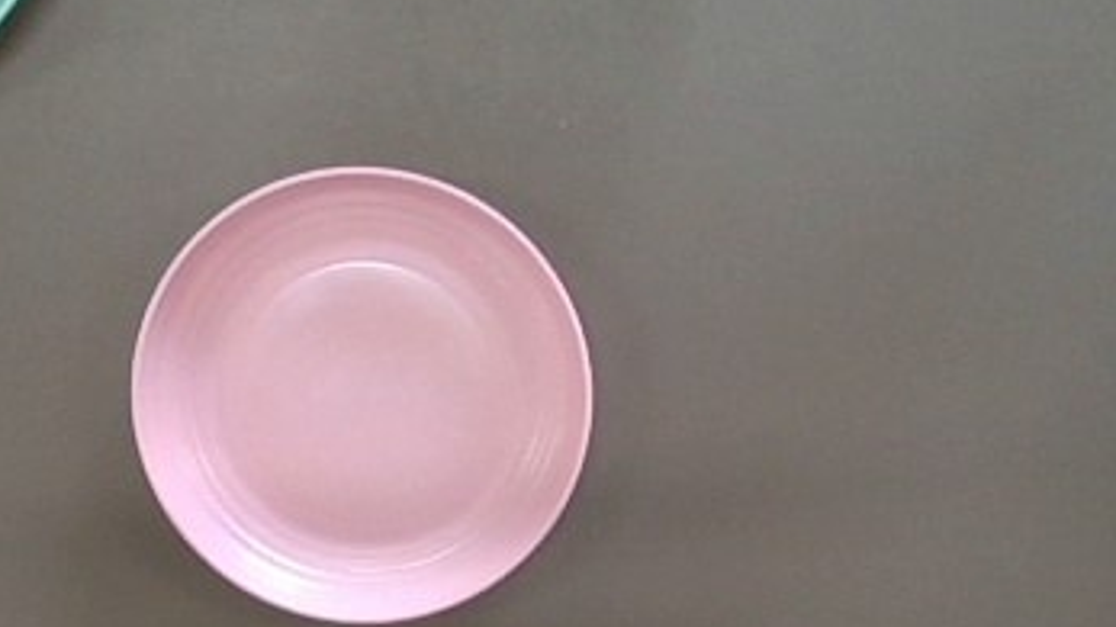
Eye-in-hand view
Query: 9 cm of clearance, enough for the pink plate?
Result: No
